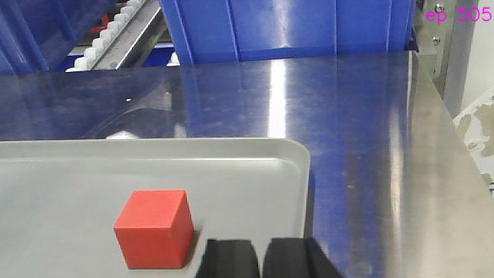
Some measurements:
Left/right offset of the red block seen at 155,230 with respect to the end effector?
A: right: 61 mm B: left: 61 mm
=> B
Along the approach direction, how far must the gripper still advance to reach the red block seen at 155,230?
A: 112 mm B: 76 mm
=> A
